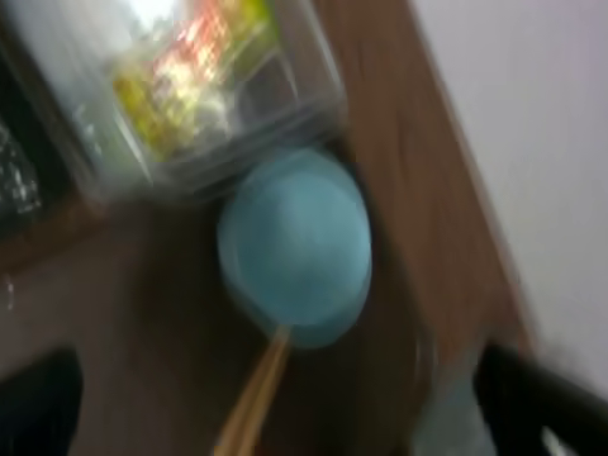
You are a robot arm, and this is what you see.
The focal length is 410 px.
Question: Given the light-blue bowl at column 294, row 247 and point column 386, row 100, return the one closer to the camera.
Answer: The light-blue bowl at column 294, row 247

Question: I'd like to know which is nearer the camera: point column 169, row 36 or point column 421, row 351.
Answer: Point column 169, row 36

Question: Find the distance between point column 253, row 131 and the camera. No need to be exact.
Answer: 297 mm

